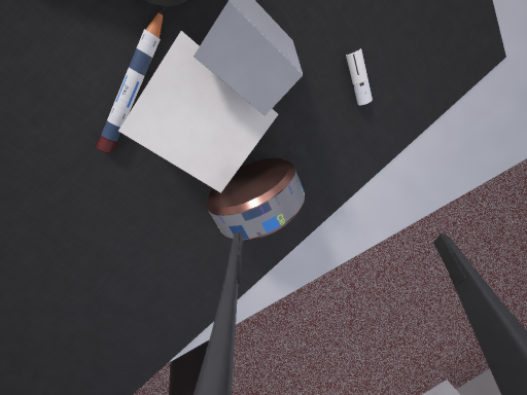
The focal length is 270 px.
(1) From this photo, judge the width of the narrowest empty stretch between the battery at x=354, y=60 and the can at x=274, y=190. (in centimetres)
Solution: 10
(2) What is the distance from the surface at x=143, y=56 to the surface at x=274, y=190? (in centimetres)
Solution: 14
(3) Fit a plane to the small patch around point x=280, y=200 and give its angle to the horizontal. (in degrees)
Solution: 20
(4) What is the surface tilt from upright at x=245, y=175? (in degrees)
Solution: 0
